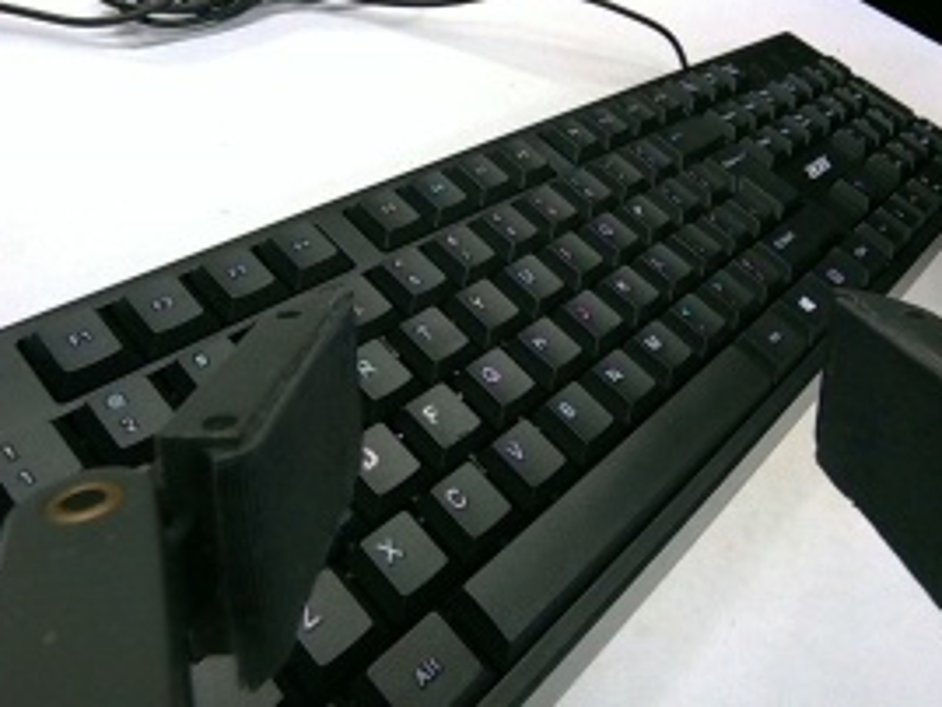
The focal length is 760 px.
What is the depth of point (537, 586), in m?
0.15
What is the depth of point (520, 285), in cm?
20.9
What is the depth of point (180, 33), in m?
0.29
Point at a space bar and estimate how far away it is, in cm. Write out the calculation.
Position in the image: (548, 565)
Edge pixels: (589, 475), (641, 527)
Apparent size = sqrt((641 - 589)^2 + (527 - 475)^2) = 74 px
True size: about 1.6 cm
Distance from the camera = focal length * true size / apparent size = 760 * 1.6 / 74 = 16.4 cm
